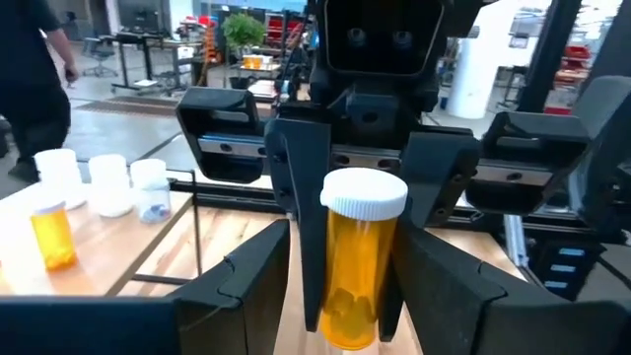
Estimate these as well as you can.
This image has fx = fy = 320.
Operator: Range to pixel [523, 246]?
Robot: 58.6 cm
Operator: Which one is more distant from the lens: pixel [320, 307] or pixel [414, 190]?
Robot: Pixel [414, 190]
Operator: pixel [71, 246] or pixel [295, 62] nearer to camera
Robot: Pixel [71, 246]
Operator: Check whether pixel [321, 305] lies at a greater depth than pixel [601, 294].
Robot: Nope
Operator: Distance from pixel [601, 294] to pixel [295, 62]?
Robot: 211.9 cm
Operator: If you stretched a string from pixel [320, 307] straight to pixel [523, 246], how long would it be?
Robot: 60.9 cm
